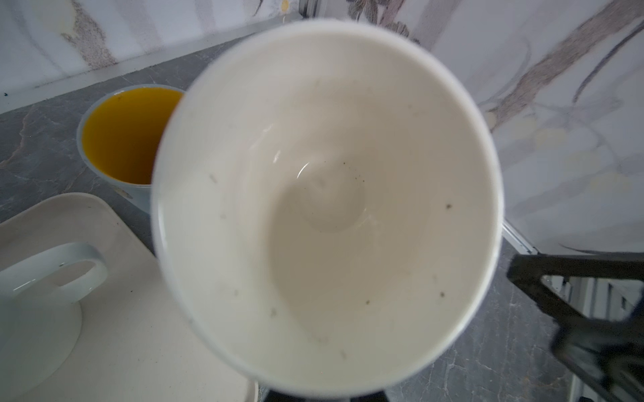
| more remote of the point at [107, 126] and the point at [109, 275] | the point at [109, 275] |
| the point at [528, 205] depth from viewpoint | 43 cm |
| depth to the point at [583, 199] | 37 cm |
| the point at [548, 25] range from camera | 29 cm |
